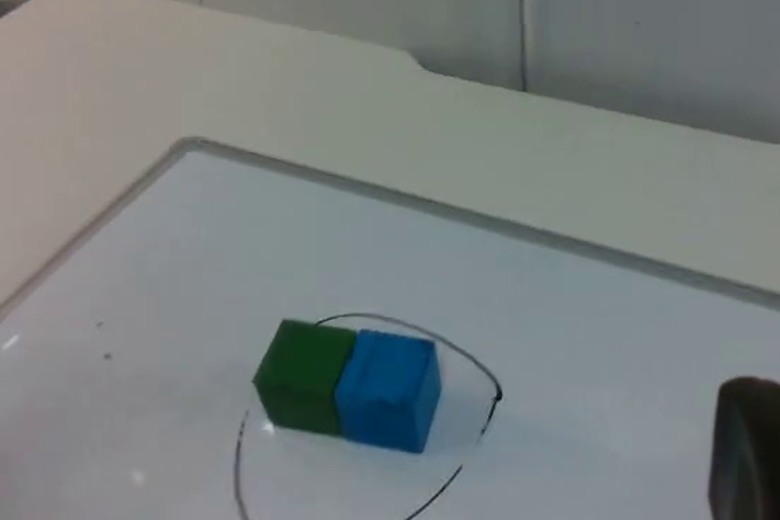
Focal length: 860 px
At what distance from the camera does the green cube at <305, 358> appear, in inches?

Somewhere near 20.2 in.

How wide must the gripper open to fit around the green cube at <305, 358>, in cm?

4.8 cm

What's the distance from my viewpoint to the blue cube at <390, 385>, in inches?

It's 19.5 in away.

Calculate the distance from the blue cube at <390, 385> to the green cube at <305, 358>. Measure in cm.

Around 5.6 cm.

